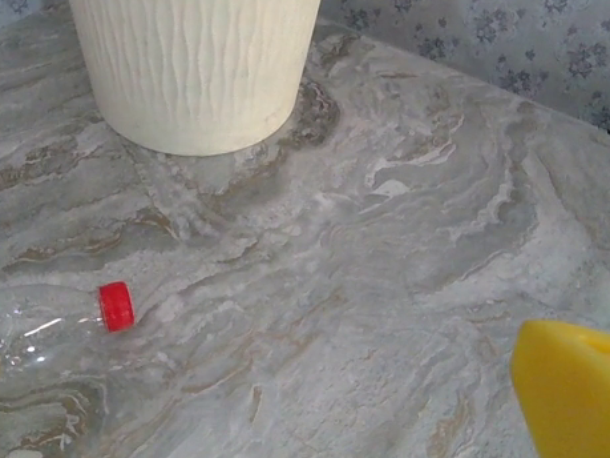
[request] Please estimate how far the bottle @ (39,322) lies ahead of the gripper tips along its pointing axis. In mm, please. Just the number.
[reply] 217
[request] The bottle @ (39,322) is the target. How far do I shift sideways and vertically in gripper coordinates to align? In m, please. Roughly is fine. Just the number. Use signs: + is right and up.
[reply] -0.15, -0.20
